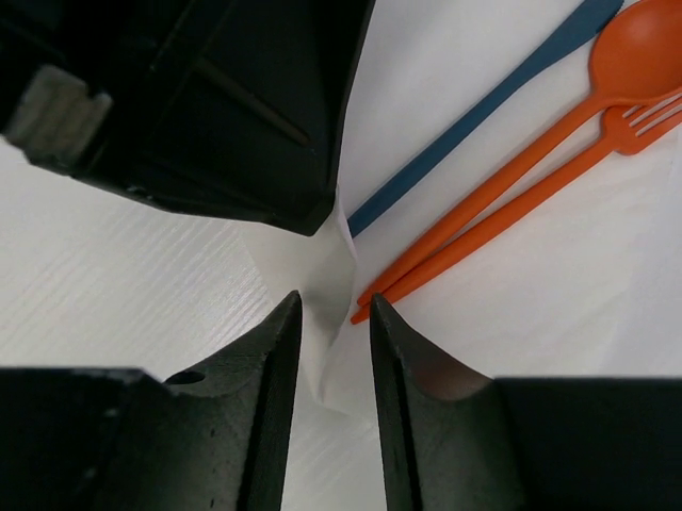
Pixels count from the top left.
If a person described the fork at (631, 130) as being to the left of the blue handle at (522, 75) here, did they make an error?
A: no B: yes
B
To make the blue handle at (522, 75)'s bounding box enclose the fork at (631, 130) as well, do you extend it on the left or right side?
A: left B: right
B
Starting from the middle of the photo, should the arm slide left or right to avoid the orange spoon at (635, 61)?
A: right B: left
B
